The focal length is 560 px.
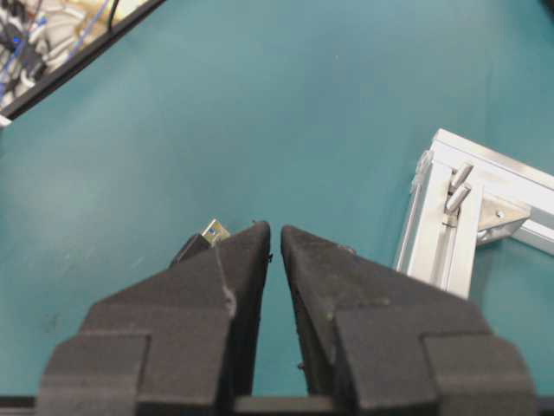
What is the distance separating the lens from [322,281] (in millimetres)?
97

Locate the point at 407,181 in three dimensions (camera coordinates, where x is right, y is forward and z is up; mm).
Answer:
(79, 333, 20)

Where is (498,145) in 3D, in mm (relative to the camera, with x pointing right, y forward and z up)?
(150, 374, 47)

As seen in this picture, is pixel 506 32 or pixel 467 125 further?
pixel 506 32

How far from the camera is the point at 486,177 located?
0.300 metres

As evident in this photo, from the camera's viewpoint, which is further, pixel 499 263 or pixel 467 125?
pixel 467 125

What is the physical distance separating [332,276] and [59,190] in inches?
8.43

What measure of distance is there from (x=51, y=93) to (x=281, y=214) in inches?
5.93

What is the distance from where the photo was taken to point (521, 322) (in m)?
0.285

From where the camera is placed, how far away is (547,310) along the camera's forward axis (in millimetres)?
294

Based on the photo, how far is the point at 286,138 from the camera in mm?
337

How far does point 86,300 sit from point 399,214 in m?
0.172

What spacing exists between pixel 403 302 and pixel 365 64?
347 millimetres

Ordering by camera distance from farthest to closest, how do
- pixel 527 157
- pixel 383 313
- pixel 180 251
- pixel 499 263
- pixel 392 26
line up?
pixel 392 26 > pixel 527 157 > pixel 499 263 > pixel 180 251 > pixel 383 313

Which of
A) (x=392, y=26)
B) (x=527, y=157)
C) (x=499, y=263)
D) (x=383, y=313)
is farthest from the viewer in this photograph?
(x=392, y=26)

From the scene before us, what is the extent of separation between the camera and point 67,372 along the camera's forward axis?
69mm

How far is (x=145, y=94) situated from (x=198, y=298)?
0.895 feet

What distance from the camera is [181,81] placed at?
350 mm

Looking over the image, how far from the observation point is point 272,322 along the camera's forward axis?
0.255 metres

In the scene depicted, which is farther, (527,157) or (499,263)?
(527,157)

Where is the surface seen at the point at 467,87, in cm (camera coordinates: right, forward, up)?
(14.3, 41.3, 9.4)

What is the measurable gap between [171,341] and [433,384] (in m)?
0.033

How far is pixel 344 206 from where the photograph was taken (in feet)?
1.020
